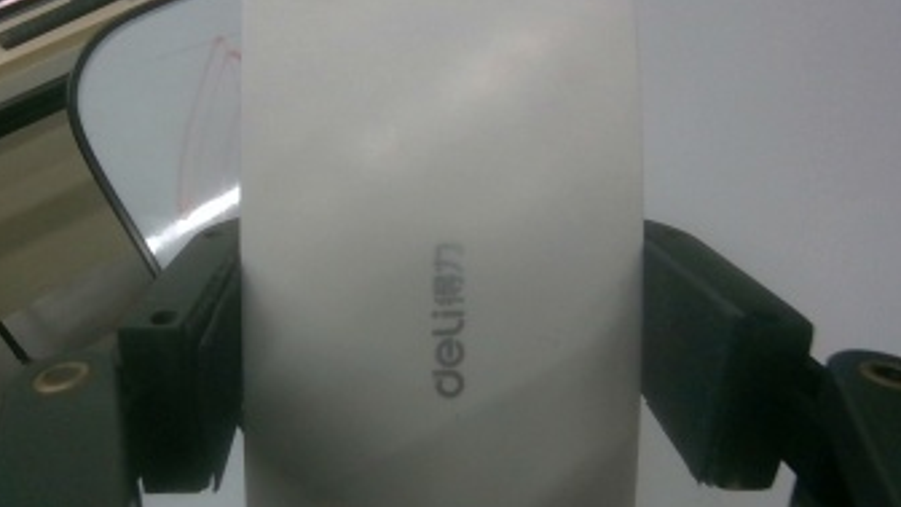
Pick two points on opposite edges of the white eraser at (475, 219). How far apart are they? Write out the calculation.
Real size ≈ 6.0 cm
Opposite edges: (242, 219), (642, 219)
Size in the image = 642 - 242 = 400 px
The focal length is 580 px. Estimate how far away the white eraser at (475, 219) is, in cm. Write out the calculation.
Depth = focal length * real size / size in the image = 580 * 6.0 / 400 = 8.7 cm
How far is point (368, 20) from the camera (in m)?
0.089
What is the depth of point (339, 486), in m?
0.087
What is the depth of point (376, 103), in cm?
8.7
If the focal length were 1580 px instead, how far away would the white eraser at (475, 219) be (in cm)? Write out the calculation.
Depth = focal length * real size / size in the image = 1580 * 6.0 / 400 = 23.7 cm
